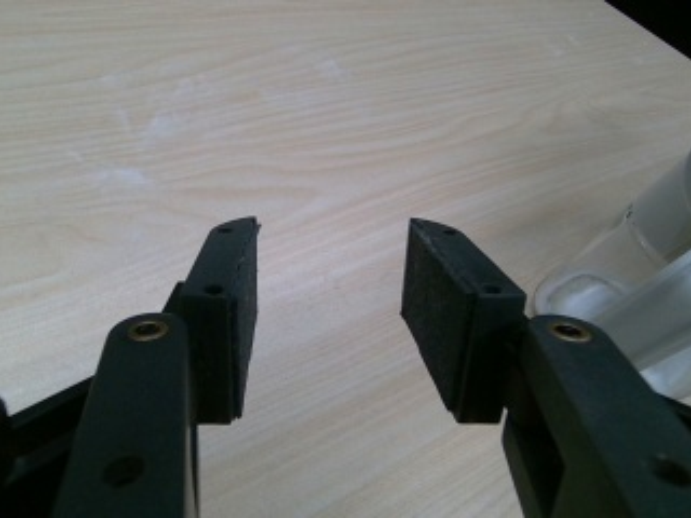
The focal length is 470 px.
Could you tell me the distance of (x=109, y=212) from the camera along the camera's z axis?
0.202m

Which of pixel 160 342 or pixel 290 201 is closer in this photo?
pixel 160 342

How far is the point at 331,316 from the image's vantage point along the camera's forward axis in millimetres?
206

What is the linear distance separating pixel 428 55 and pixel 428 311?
32.7 cm

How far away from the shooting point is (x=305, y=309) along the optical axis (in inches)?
8.02

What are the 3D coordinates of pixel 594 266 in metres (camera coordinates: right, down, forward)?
(0.104, 0.003, 0.206)

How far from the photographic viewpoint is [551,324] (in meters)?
0.079

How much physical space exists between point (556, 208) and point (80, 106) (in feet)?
0.925

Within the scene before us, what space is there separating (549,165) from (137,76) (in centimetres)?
27.0

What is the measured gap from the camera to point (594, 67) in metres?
0.449

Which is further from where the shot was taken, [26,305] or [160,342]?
[26,305]

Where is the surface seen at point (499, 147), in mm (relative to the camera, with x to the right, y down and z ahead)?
(103, -75, 325)

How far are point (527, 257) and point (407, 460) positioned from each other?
0.458 feet

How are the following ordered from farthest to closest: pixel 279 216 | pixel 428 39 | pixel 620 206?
pixel 428 39, pixel 620 206, pixel 279 216

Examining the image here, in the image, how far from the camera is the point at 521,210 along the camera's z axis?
0.290 metres

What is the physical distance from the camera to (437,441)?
0.613 ft

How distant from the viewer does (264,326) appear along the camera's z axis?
193mm
